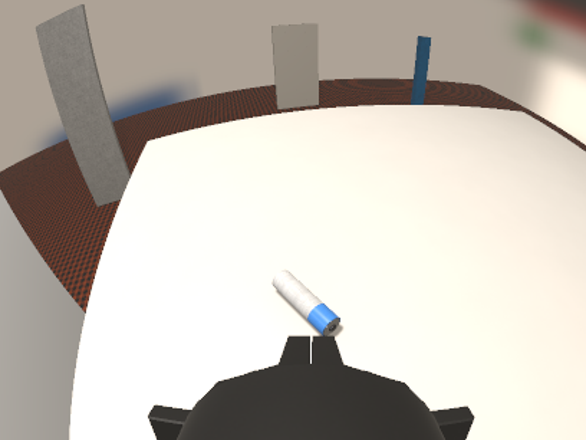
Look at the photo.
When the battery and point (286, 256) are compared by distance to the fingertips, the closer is the battery.
